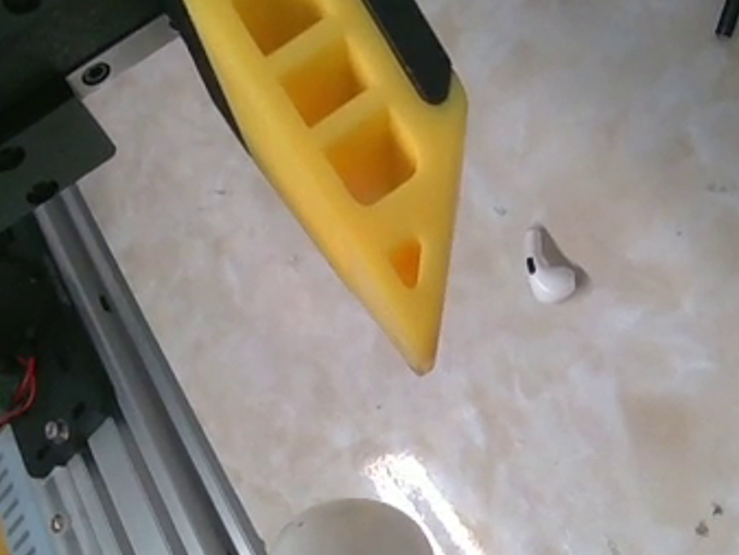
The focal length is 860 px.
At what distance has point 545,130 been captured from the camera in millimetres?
352

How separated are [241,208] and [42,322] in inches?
5.79

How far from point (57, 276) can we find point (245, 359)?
0.166 meters

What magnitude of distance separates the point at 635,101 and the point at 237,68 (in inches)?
9.92

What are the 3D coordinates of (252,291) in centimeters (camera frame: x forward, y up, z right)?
(41.8, -0.7, -5.7)

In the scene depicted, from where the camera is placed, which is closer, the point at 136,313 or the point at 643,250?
the point at 643,250

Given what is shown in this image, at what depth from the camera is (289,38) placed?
12.5 centimetres

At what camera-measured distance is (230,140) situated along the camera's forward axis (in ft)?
1.492

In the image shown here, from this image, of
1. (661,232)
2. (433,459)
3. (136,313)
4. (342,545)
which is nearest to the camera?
(342,545)

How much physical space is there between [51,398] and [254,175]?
17.1cm

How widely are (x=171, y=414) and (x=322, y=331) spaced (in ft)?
0.332

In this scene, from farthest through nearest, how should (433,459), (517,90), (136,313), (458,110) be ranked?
(136,313), (517,90), (433,459), (458,110)

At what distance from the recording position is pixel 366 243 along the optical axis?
11.4 centimetres

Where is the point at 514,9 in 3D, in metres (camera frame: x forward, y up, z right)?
(0.375, 0.114, 0.062)

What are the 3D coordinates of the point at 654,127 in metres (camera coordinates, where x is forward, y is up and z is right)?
(0.326, 0.056, 0.106)

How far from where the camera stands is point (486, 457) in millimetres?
329

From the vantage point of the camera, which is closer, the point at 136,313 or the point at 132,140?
the point at 136,313

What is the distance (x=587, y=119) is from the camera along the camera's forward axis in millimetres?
343

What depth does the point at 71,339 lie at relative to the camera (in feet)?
1.564

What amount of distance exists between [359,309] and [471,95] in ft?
0.342

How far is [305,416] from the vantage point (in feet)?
1.253

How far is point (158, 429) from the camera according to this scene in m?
0.435

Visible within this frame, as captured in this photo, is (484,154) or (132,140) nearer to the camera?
(484,154)
